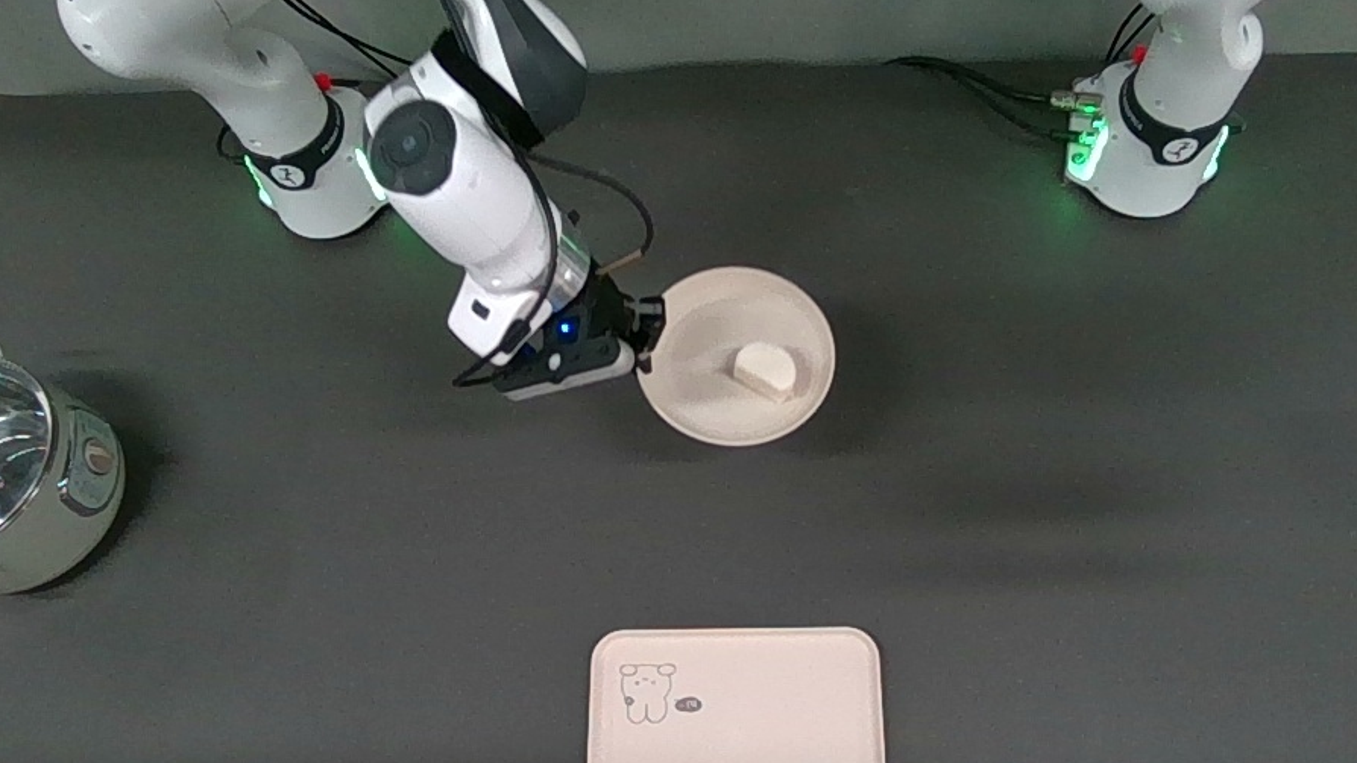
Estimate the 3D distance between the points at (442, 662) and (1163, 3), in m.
0.975
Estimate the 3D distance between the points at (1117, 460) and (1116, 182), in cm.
35.8
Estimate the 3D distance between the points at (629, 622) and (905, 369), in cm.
43.9
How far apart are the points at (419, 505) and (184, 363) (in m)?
0.366
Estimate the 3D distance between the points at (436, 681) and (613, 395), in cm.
38.2
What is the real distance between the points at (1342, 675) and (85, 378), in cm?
146.8
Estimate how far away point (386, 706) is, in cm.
105.6
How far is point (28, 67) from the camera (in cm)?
136.1
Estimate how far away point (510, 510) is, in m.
1.126
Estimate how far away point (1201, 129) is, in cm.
109.8
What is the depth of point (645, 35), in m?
1.303
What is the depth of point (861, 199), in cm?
124.2
